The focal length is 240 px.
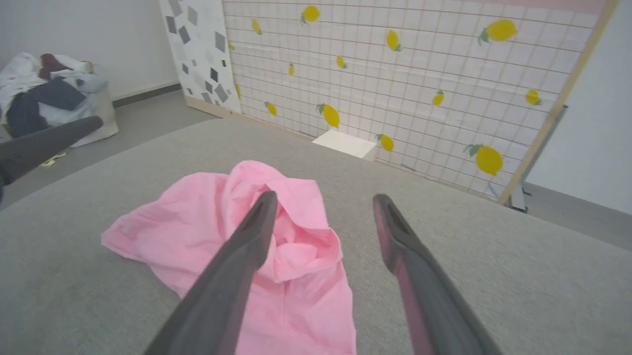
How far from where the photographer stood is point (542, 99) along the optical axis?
0.623m

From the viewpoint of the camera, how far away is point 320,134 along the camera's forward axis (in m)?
1.125

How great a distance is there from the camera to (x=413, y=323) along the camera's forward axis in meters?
0.067

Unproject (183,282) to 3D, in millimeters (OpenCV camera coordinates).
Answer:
(-126, 102, 231)

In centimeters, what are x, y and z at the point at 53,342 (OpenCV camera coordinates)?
(-23.8, 15.1, 20.4)

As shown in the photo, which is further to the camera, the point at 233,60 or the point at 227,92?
the point at 227,92

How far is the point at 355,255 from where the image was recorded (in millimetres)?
271

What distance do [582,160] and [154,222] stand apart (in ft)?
3.827

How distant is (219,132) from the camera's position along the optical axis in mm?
544

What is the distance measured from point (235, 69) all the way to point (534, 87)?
1.190 meters

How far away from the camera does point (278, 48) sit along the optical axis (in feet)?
3.346

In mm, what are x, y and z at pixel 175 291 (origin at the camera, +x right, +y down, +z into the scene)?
(-137, 113, 236)

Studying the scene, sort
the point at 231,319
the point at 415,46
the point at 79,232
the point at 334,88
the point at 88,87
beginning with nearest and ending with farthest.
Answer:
the point at 231,319 → the point at 79,232 → the point at 415,46 → the point at 334,88 → the point at 88,87

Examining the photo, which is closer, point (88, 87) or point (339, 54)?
point (339, 54)

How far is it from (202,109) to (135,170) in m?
1.314

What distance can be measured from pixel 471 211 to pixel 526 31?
566mm

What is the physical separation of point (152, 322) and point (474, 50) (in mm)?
882

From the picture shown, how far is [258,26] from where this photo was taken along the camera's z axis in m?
1.021

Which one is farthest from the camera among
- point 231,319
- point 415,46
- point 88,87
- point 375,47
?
point 88,87

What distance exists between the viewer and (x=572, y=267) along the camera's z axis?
265mm

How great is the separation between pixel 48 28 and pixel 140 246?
1846mm

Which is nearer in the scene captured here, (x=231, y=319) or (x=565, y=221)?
(x=231, y=319)

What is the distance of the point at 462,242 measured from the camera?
28.9cm
